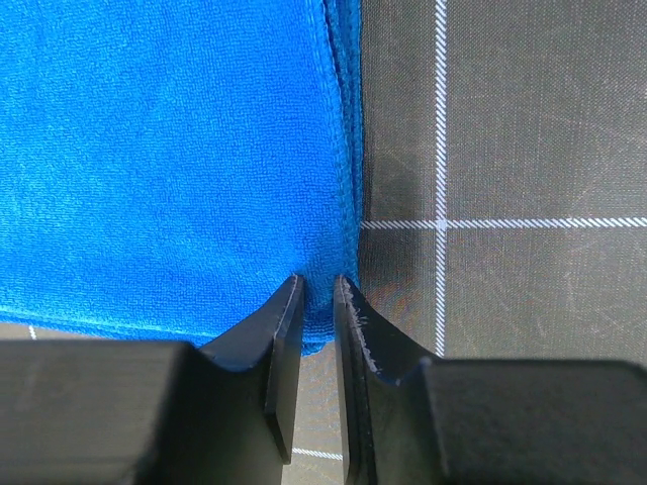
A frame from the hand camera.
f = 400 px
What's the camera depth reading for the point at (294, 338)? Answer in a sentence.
The z-distance from the camera to the point at (294, 338) is 0.113 m.
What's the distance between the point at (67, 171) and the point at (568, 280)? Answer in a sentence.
The point at (67, 171) and the point at (568, 280) are 0.194 m apart.
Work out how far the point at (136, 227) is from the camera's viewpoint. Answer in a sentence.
The distance between the lens and the point at (136, 227) is 0.160 m.
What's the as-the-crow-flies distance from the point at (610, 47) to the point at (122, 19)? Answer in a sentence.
In the real scene, the point at (610, 47) and the point at (122, 19) are separated by 0.155 m, point to point.
